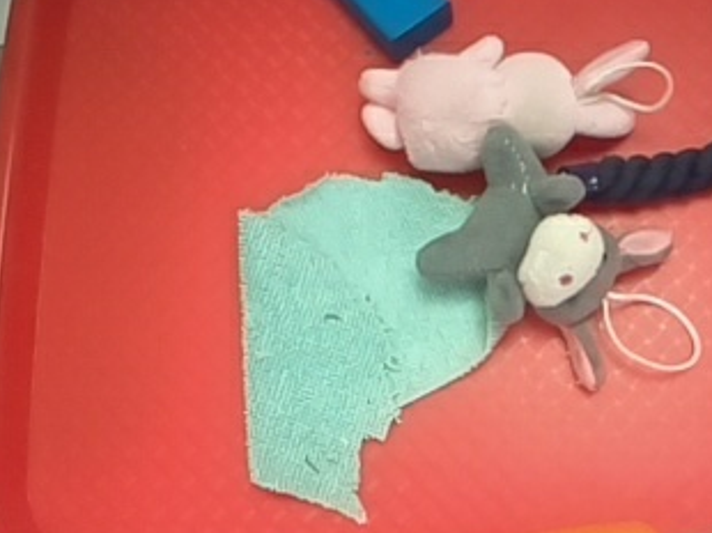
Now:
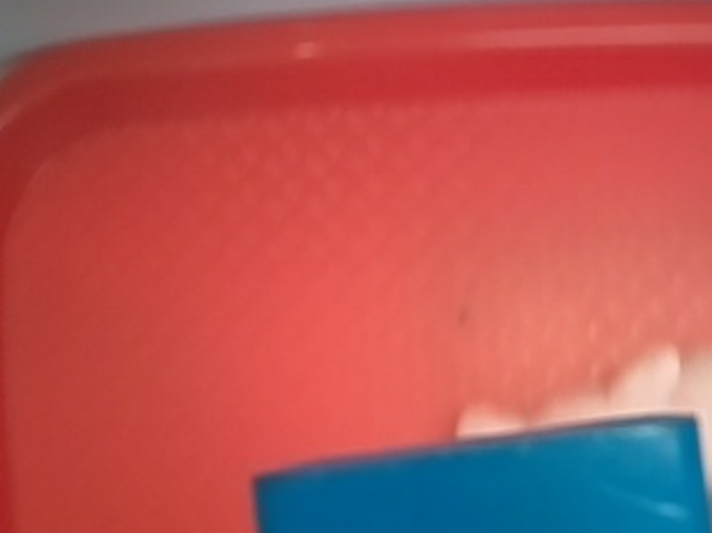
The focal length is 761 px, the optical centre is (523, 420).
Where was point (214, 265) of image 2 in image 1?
[208, 18]
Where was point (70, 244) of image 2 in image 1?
[117, 5]
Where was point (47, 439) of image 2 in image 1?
[86, 122]
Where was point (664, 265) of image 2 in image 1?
[498, 25]
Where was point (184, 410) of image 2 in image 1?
[179, 104]
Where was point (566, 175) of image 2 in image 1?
out of view
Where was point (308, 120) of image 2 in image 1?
out of view
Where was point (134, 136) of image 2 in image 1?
out of view
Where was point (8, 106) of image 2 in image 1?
out of view
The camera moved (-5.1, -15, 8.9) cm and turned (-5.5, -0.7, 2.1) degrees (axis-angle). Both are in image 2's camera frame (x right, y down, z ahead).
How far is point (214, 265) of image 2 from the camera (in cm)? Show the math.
In image 1: (208, 18)
Lens distortion: too large to triangulate
Depth by eye ~ 20.3 cm
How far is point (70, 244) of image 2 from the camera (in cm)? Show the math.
In image 1: (117, 5)
Lens distortion: too large to triangulate
Depth by eye ~ 20.2 cm
